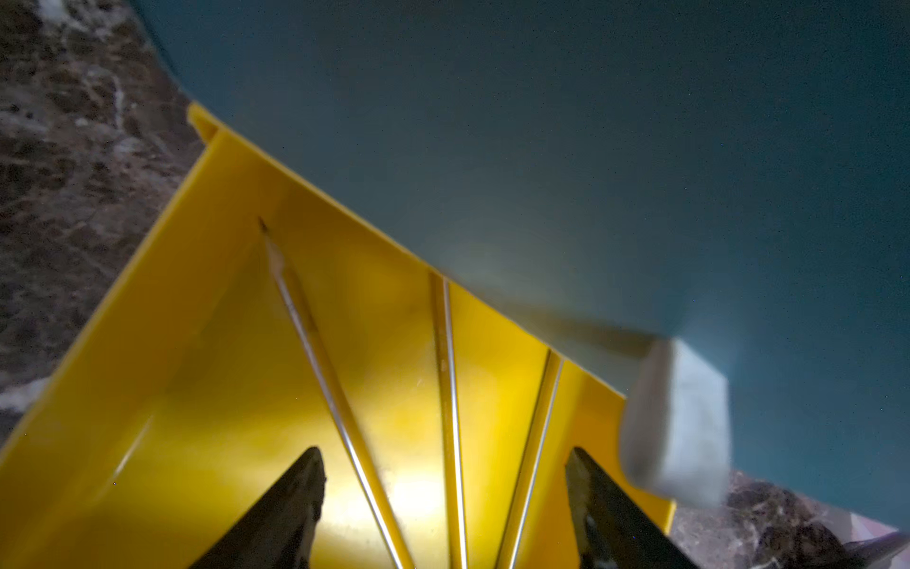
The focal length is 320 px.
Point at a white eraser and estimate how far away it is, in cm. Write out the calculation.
Position in the image: (674, 429)
Edge pixels: (623, 416), (729, 428)
Apparent span = sqrt((729 - 623)^2 + (428 - 416)^2) = 107 px
True span ≈ 1.6 cm
Distance = focal length * true span / apparent span = 320 * 1.6 / 107 = 4.8 cm
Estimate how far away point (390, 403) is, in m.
0.143
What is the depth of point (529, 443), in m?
0.167
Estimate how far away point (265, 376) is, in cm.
12.4
